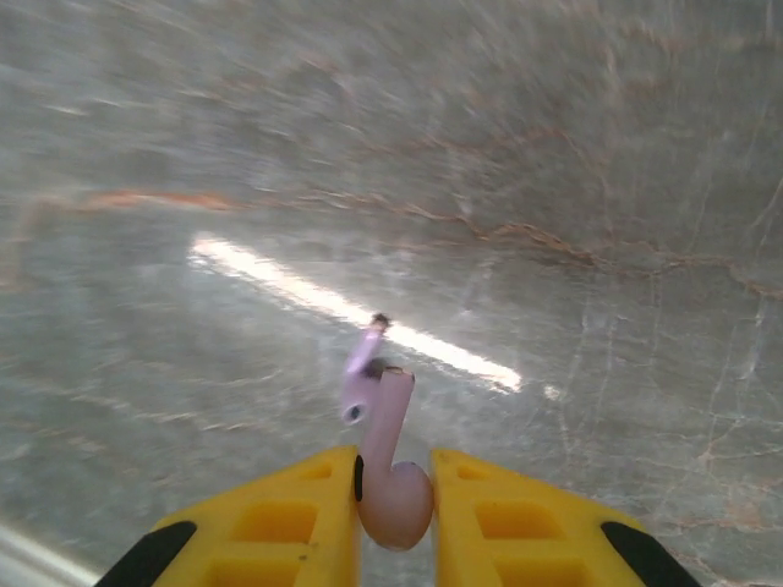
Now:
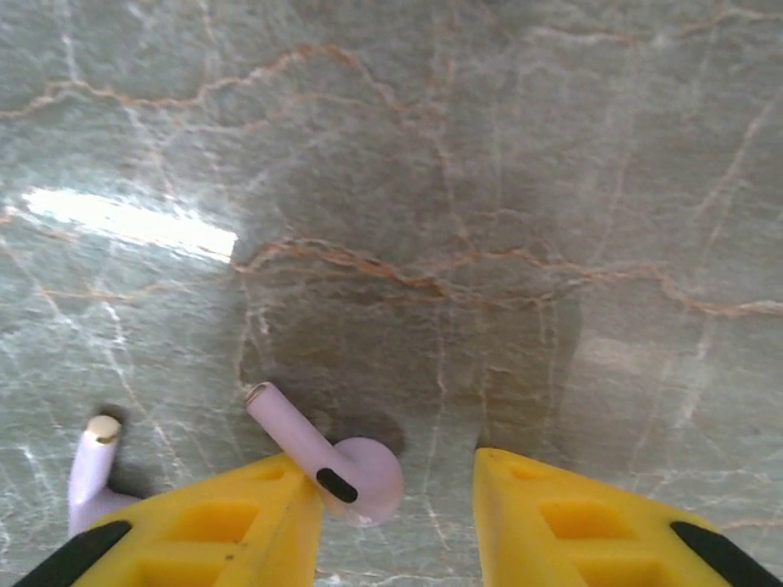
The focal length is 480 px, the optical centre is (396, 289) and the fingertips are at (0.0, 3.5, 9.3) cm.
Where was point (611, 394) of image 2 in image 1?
[696, 345]
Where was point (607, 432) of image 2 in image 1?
[693, 375]
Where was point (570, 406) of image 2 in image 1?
[667, 351]
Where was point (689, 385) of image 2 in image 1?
[751, 346]
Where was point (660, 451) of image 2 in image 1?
[731, 397]
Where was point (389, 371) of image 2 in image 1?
[554, 311]
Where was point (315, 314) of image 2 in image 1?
[517, 269]
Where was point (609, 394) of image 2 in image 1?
[695, 345]
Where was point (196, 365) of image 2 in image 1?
[441, 294]
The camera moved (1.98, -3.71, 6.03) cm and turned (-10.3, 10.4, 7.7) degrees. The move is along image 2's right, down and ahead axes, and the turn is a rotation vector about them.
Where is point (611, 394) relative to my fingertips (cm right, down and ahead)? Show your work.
Match in image 1: (696, 345)
Lens distortion: small
Without the rotation = (696, 345) rotated by (10.3, -10.4, -7.7) degrees = (585, 226)
Parallax in y = 226 - 394 = -168 px
Pixels from centre = 226 - 289 = -63 px
Depth = (focal length * move down - pixels from centre * move ahead) / parallax = (480 * (-3.71) - (-63) * 6.03) / (-168) = (-1780.8 - (-379.89)) / (-168) = -1400.91 / (-168) = 8.3 cm
Right of the camera = (x - centre x) * depth / focal length = (611 - 396) * 8.3 / 480 = 3.7 cm
Down from the camera = (y - centre y) * depth / focal length = (394 - 289) * 8.3 / 480 = 1.8 cm
From the fingertips = (right, down, depth) - fingertips = (3.7, 1.8, 8.3) - (0.0, 3.5, 9.3) = (3.7, -1.7, -1.0) cm
Would the fingertips close on that exact spot? no
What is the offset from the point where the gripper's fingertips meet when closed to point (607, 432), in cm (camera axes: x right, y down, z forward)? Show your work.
Match in image 1: (693, 375)
Lens distortion: small
Without the rotation = (693, 375) rotated by (10.3, -10.4, -7.7) degrees = (584, 253)
Parallax in y = 253 - 432 = -179 px
Pixels from centre = 253 - 289 = -36 px
Depth = (focal length * move down - pixels from centre * move ahead) / parallax = (480 * (-3.71) - (-36) * 6.03) / (-179) = (-1780.8 - (-217.08)) / (-179) = -1563.72 / (-179) = 8.7 cm
Right of the camera = (x - centre x) * depth / focal length = (607 - 396) * 8.7 / 480 = 3.8 cm
Down from the camera = (y - centre y) * depth / focal length = (432 - 289) * 8.7 / 480 = 2.6 cm
From the fingertips = (right, down, depth) - fingertips = (3.8, 2.6, 8.7) - (0.0, 3.5, 9.3) = (3.8, -0.9, -0.6) cm
Would the fingertips close on that exact spot? maybe
